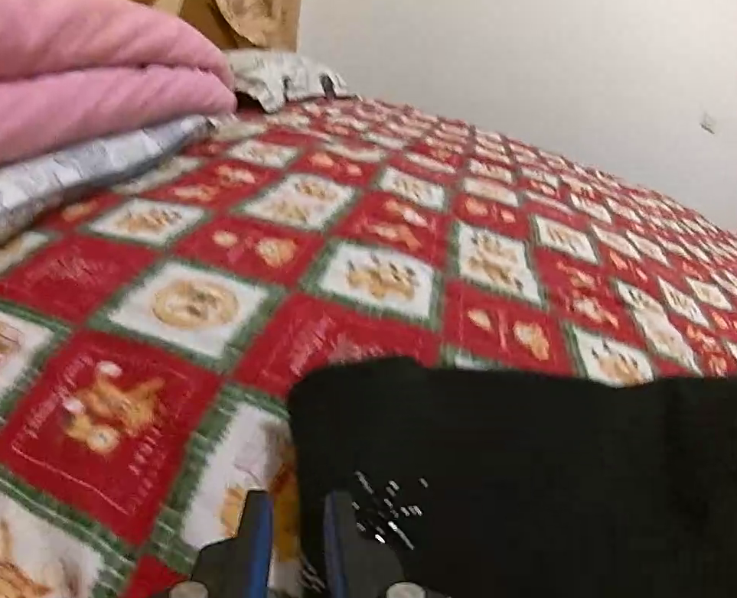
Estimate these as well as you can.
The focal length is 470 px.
the point at <21, 170> distance from viewpoint:
291 millimeters
lens-to-point at <634, 273> distance:
523 millimeters
extra depth of the point at <239, 433> over the point at <301, 522>:
39 millimeters
estimated depth of the point at <535, 583>:
138 millimeters
depth margin the point at <148, 317> over the point at <296, 422>:
62 millimeters
straight-line distance the point at <21, 170> to the point at <148, 317>:
200 millimeters
d(the point at <296, 422>, the point at <239, 433>):
31 millimeters
the point at <535, 583> ↔ the point at <634, 273> distance:
491 millimeters
